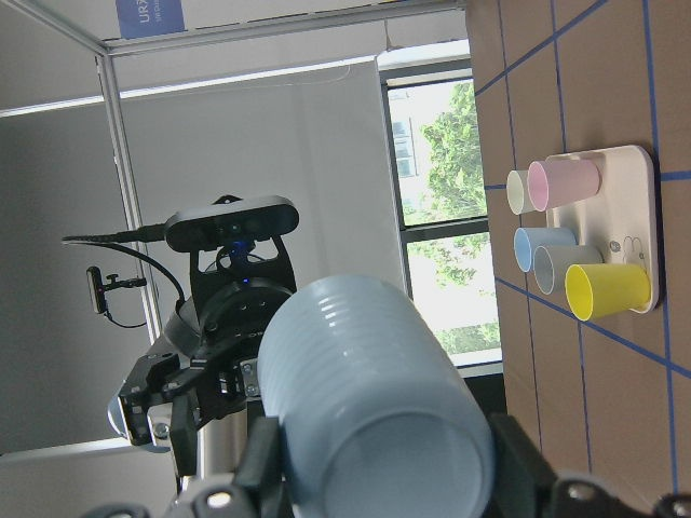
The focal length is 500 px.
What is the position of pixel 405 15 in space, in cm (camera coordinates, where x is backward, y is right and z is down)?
(-122.4, 13.1, -59.0)

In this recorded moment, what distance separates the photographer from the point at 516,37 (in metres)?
0.972

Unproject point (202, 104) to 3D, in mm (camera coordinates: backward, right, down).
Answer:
(-2233, -669, -679)

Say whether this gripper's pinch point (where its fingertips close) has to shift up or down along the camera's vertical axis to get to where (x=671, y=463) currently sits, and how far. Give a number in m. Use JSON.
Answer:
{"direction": "down", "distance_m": 0.218}

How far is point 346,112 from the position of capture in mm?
2238

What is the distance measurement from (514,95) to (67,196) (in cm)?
207.5

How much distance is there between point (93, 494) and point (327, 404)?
293.7 centimetres

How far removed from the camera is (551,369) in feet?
3.450

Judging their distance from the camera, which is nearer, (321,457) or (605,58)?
(321,457)

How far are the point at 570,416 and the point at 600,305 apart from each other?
0.437 meters

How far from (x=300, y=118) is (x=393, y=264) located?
0.794m

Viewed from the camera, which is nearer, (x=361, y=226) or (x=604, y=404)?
(x=604, y=404)

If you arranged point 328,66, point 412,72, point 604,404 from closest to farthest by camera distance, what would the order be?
1. point 604,404
2. point 328,66
3. point 412,72

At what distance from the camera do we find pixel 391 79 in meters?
2.343

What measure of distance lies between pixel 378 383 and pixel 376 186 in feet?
7.207

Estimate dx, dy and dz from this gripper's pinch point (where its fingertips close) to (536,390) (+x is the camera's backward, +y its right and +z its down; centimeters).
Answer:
(-100.4, 41.9, 25.4)

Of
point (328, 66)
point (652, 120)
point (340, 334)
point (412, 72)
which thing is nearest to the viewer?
point (340, 334)

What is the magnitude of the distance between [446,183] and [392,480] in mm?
2380

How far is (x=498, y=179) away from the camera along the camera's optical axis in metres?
1.216

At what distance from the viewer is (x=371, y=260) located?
7.697 ft

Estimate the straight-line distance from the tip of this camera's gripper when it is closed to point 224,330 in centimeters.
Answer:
17.5

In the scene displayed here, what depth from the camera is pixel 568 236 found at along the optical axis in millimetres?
840

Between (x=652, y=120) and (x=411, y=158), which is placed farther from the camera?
(x=411, y=158)

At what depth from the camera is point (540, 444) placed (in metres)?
1.185

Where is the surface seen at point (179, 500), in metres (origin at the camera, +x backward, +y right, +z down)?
(-0.110, -0.038, 0.054)

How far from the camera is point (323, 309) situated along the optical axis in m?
0.167

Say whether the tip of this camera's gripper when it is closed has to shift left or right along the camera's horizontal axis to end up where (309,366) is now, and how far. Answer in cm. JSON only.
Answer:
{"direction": "left", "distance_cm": 2.3}
